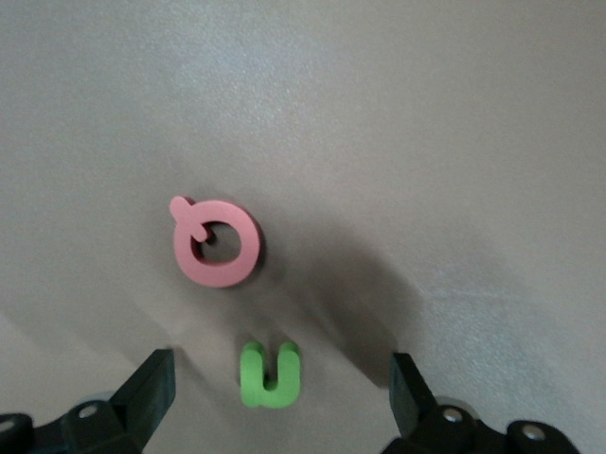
Depth of pixel 276,409 from the viewer in cm? Number only.
15.4
Is pixel 52,132 or pixel 538,441 the nearer one?
pixel 538,441
i need the depth for pixel 433,105
Measure in cm. Number only.
13.6
Give me the depth of pixel 347,433. Measure in cm. Number only.
15.5
Please report the distance between the lens and pixel 172,147. Measure in cm. Number only.
14.0
From this vantage point, how far off is pixel 496,121 in cm? Number only.
13.7
